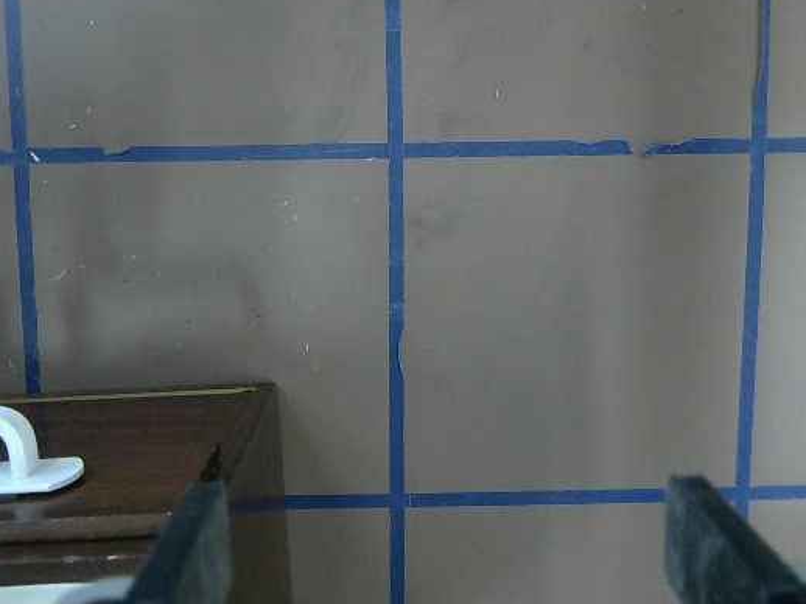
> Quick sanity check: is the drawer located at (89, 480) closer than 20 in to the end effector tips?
yes
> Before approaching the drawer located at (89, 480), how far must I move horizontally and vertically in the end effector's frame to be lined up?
left by 6.3 in, down by 3.3 in
